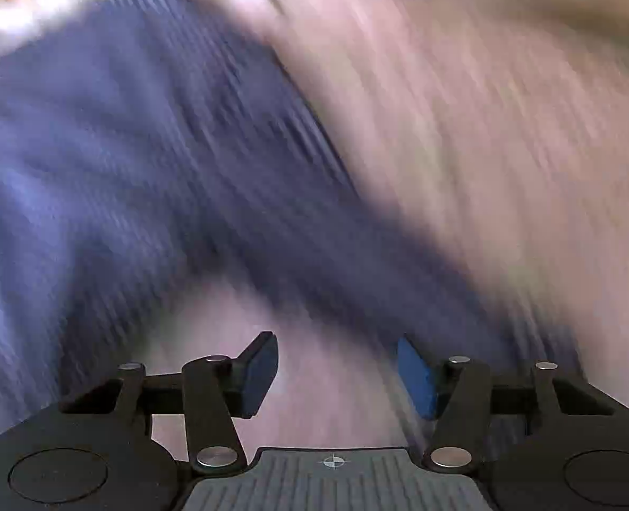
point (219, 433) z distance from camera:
6.7cm.
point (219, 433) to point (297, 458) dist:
1.7cm.
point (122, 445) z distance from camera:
5.9cm.
